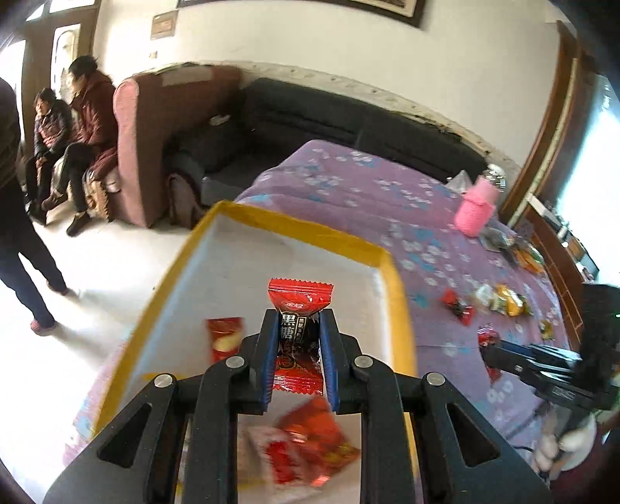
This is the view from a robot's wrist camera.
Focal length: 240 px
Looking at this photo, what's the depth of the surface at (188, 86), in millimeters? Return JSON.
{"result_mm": 943}

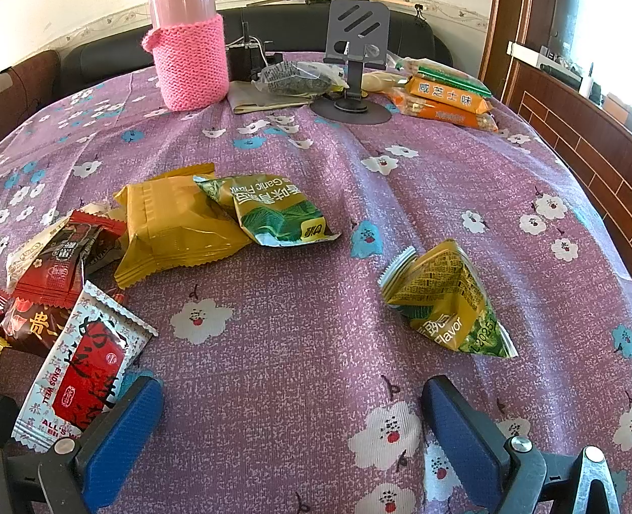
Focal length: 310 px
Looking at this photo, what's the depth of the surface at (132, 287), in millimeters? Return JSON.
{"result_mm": 133}

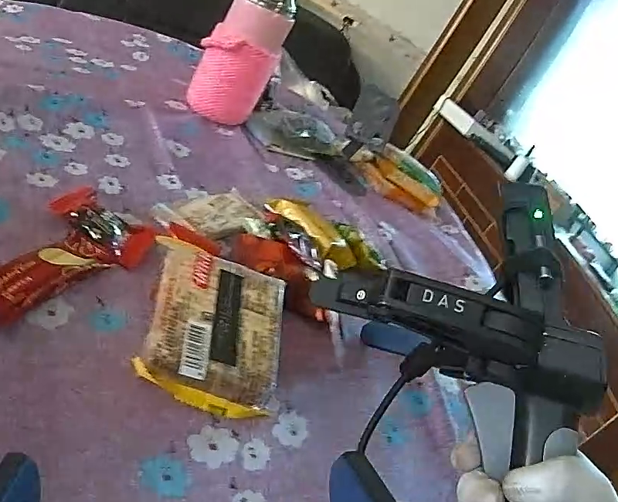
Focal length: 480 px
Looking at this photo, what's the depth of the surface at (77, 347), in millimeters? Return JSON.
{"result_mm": 201}

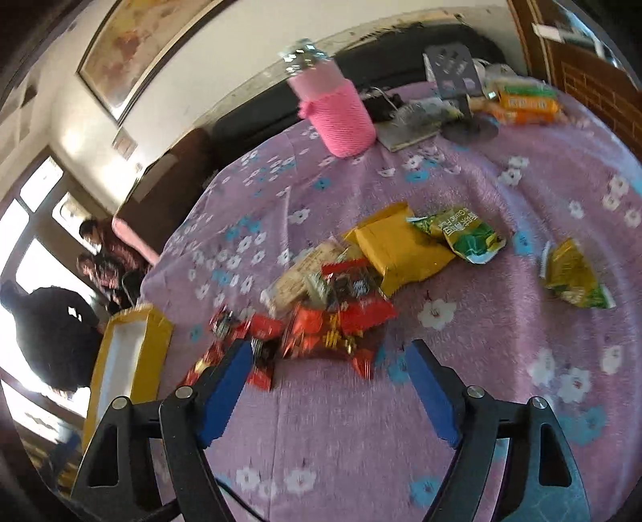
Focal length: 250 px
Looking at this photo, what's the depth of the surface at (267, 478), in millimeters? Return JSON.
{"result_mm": 137}

